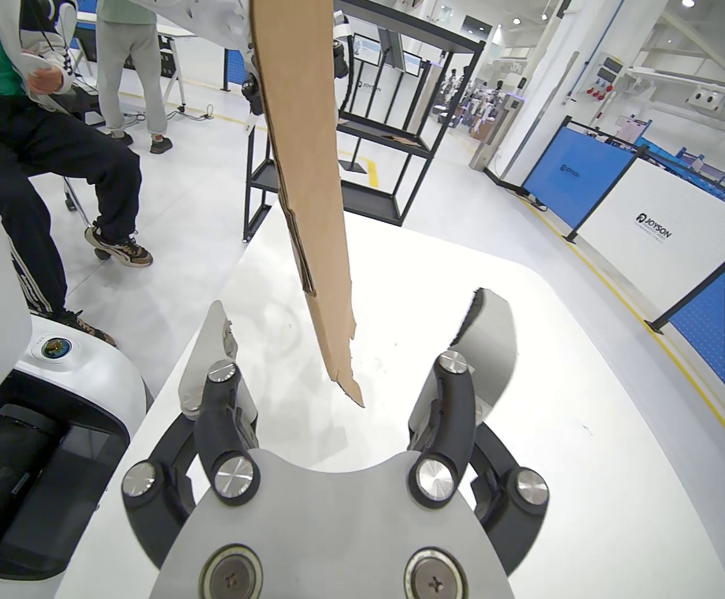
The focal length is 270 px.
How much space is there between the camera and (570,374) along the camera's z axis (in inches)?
14.48

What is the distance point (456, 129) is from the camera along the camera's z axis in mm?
4862

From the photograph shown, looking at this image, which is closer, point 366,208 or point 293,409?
point 293,409

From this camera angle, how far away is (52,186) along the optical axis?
1548 millimetres

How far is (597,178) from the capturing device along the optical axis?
2.834m

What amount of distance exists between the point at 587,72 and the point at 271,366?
196.83 inches

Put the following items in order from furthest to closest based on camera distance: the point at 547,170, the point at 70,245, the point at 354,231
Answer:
1. the point at 547,170
2. the point at 70,245
3. the point at 354,231

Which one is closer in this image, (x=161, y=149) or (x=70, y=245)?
(x=70, y=245)

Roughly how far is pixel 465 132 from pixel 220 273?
5.485 metres

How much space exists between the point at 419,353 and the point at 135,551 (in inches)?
11.24

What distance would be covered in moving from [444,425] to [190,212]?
189.6cm

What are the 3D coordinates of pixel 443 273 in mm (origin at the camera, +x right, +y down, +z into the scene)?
(182, -46, 467)

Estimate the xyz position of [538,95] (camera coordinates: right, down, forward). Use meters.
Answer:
(2.700, -2.748, 3.246)

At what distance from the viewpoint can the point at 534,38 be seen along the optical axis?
377.1 centimetres

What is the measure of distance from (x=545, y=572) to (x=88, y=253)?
1719 millimetres

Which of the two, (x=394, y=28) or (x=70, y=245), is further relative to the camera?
(x=70, y=245)

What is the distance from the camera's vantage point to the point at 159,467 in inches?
2.98

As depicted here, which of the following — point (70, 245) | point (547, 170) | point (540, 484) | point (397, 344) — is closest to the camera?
point (540, 484)

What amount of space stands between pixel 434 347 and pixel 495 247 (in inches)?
97.06

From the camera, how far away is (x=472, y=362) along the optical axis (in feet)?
0.271

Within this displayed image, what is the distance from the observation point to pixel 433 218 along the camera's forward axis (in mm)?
2457

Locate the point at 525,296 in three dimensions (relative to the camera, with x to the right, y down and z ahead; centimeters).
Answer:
(35.1, -0.7, 48.6)

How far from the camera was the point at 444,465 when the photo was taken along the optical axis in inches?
2.41
